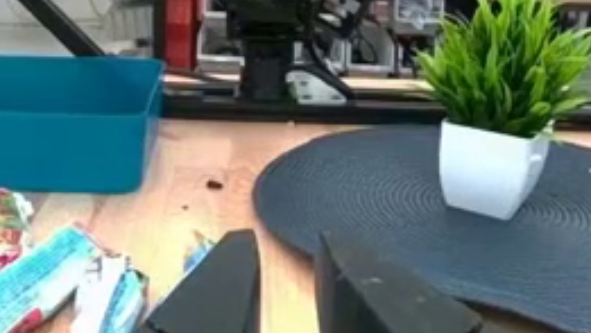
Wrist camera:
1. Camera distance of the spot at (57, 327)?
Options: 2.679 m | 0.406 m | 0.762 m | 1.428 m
0.406 m
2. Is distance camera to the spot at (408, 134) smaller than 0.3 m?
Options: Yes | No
No
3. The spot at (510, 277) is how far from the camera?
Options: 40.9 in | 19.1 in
19.1 in
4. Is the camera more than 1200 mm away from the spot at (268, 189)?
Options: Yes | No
No
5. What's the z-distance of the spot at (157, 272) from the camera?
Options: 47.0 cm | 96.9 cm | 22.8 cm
47.0 cm
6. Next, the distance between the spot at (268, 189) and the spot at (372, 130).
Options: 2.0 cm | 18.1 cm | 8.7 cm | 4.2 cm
18.1 cm
